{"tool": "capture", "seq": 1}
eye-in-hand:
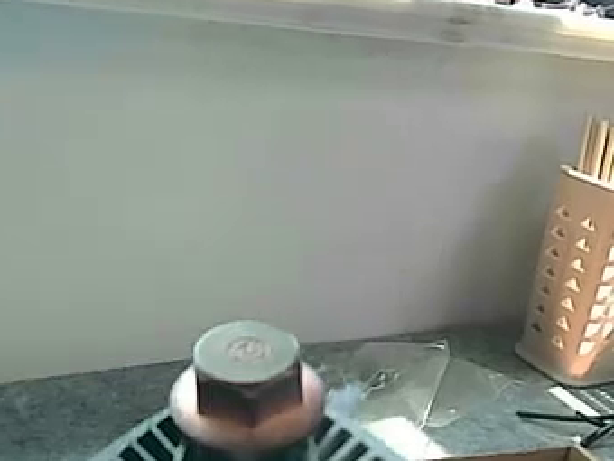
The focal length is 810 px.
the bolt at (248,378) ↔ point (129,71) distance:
407 mm
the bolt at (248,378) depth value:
120 mm
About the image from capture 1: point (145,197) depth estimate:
530 mm
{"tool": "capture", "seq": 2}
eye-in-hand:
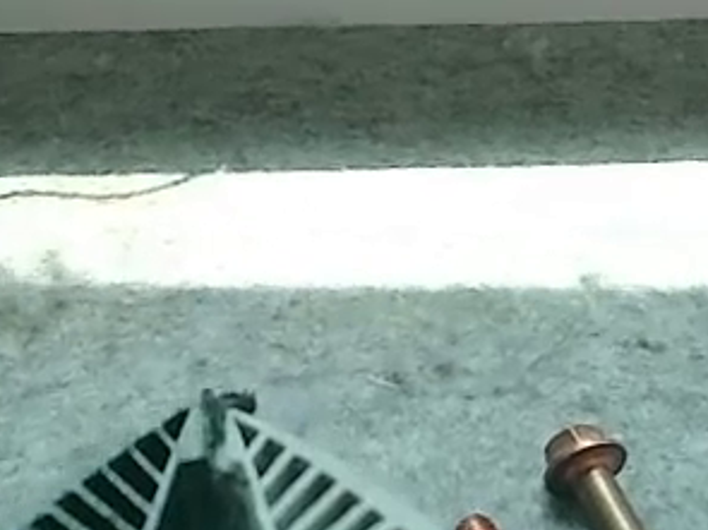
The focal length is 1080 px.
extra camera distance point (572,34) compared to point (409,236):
114 mm
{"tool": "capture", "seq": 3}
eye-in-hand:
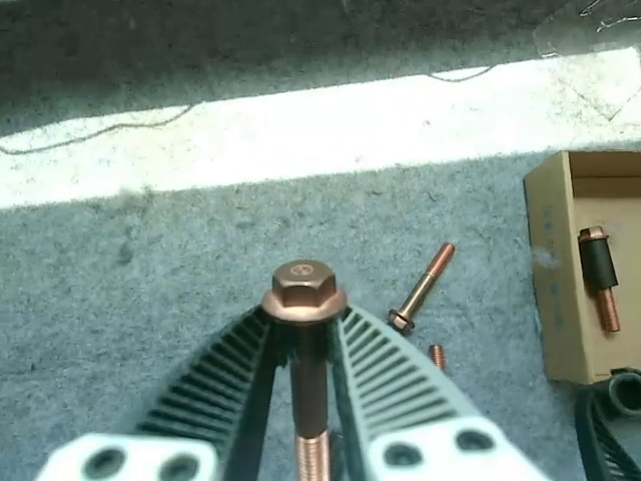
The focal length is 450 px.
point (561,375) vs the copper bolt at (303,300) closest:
The copper bolt at (303,300)
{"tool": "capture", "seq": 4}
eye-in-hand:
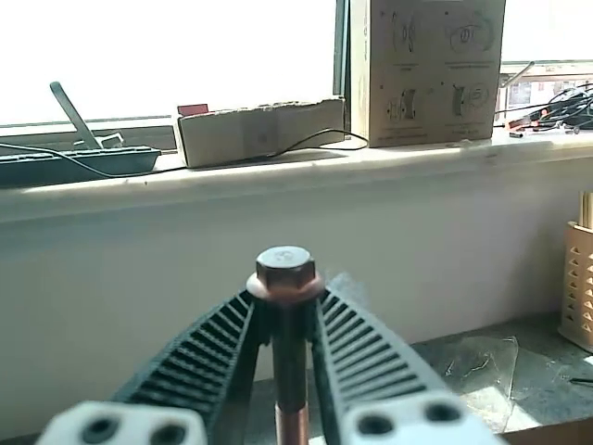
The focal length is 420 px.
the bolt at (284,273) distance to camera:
115 mm
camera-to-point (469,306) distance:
600 mm
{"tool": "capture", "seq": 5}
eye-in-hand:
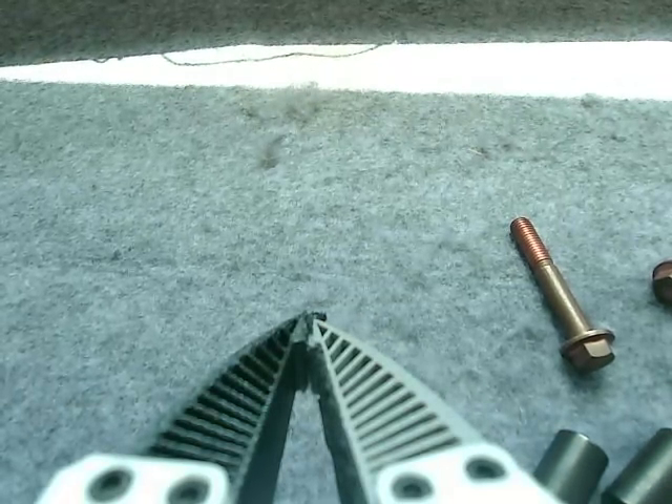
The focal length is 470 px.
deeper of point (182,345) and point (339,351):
Point (182,345)
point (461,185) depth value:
251 mm
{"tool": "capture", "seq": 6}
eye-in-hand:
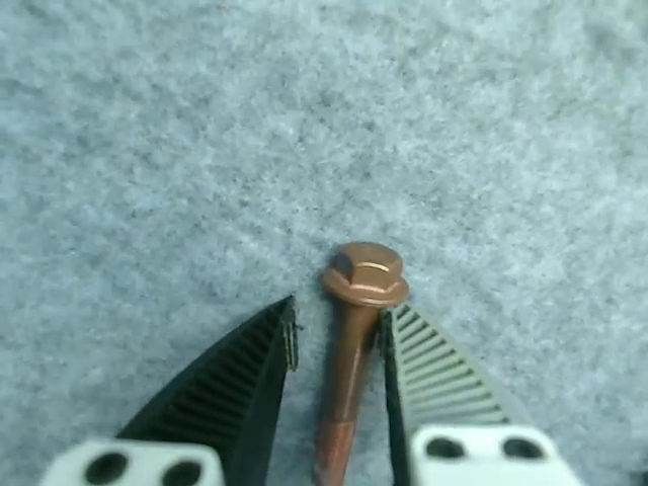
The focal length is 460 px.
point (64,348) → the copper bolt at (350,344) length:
76 mm
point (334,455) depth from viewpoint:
127 mm
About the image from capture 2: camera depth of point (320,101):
418 mm
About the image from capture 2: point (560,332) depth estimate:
319 mm
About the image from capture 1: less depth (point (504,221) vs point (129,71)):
Point (129,71)
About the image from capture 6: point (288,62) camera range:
105 mm
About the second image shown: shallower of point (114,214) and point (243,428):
Point (243,428)
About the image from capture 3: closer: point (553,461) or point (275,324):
Point (275,324)
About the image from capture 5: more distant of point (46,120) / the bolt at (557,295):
Point (46,120)
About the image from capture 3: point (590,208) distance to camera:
347 mm
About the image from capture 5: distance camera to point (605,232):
228 mm
